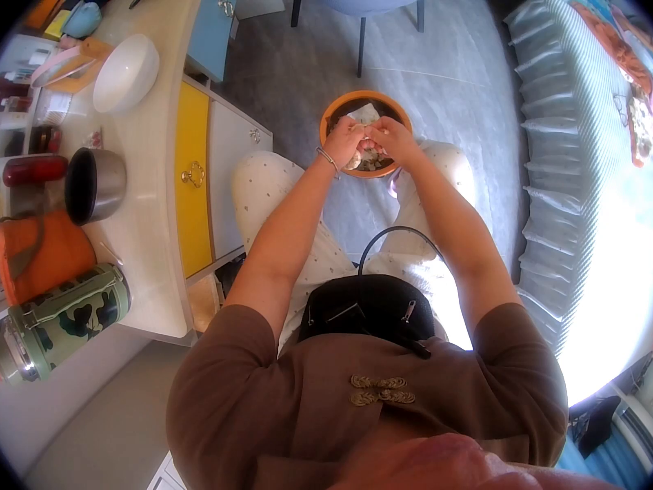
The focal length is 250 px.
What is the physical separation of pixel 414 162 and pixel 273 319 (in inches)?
13.32

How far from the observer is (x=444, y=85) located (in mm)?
843

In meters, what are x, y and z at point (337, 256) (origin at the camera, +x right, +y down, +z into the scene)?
(0.021, 0.023, 0.490)

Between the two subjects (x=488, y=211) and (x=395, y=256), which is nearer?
(x=395, y=256)

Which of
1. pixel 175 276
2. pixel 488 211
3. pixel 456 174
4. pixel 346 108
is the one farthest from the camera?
pixel 488 211

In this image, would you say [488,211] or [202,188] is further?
[488,211]

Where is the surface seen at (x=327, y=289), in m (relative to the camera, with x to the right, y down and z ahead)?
(0.001, 0.074, 0.417)

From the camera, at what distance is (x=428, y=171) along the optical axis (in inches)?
15.33

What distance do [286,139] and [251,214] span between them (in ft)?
2.072

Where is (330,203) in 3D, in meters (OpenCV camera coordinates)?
(0.018, -0.170, 1.027)

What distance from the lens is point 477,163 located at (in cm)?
90.4

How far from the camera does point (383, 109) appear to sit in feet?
2.237

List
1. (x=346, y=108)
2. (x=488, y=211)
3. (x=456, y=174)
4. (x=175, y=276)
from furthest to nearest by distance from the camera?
(x=488, y=211) > (x=346, y=108) > (x=456, y=174) > (x=175, y=276)

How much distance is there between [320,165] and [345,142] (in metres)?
0.064

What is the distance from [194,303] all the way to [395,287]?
0.497 metres

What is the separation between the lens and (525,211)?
89.5 cm

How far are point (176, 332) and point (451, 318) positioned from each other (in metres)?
0.491

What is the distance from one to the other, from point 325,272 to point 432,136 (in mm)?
792

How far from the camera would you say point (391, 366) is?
0.229m

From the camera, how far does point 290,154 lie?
3.125ft

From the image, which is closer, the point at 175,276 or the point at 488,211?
the point at 175,276

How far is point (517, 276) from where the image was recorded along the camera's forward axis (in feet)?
3.100

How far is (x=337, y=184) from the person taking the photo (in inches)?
39.40
